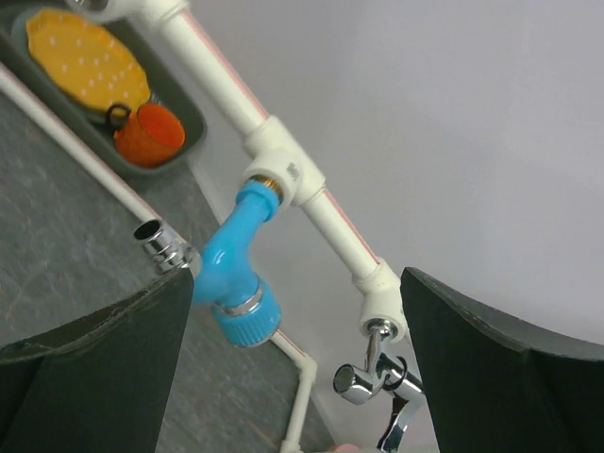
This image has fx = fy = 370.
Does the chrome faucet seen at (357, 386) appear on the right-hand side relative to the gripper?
yep
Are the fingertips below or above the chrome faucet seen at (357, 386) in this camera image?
above
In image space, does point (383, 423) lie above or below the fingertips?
below
